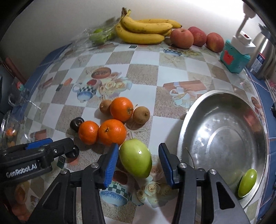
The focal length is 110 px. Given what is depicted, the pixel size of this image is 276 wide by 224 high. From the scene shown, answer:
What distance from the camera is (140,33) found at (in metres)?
0.24

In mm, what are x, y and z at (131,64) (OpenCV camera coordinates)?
(-14, -125, 223)

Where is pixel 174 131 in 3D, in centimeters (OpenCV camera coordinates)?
(5.7, 1.9, 15.8)

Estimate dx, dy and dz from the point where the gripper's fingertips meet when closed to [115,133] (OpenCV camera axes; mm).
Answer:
(-29, -18, 4)

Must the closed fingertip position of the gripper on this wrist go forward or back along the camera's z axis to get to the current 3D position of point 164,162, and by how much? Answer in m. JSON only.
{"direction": "back", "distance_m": 0.045}

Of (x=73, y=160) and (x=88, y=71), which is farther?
(x=88, y=71)

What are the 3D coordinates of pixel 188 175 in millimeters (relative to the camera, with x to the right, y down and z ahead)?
(36, 40, 61)

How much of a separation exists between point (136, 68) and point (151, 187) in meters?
0.23

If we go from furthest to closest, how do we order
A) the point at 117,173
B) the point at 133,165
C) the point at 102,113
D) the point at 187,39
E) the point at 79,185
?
1. the point at 187,39
2. the point at 102,113
3. the point at 117,173
4. the point at 133,165
5. the point at 79,185

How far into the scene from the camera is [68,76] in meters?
0.24

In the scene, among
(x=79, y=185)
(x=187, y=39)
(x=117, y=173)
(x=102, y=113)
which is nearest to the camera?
(x=79, y=185)

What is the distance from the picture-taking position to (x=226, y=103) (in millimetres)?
149

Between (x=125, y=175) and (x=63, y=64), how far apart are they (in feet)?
1.31

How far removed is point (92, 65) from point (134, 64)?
121 millimetres

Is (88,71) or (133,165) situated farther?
(88,71)

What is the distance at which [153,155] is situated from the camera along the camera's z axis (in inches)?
5.76

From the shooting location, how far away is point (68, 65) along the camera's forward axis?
265mm

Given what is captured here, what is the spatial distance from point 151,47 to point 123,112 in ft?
0.74

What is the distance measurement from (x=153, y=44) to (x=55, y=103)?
321 mm

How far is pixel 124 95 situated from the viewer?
191 mm

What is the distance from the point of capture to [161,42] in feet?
0.83

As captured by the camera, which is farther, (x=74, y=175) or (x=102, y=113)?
(x=102, y=113)

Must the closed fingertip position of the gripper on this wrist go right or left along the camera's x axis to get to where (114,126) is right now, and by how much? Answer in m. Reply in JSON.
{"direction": "left", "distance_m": 0.031}

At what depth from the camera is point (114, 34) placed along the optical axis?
0.939 ft

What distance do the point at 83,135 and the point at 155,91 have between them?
5.65 inches

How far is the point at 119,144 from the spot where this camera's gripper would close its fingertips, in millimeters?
28
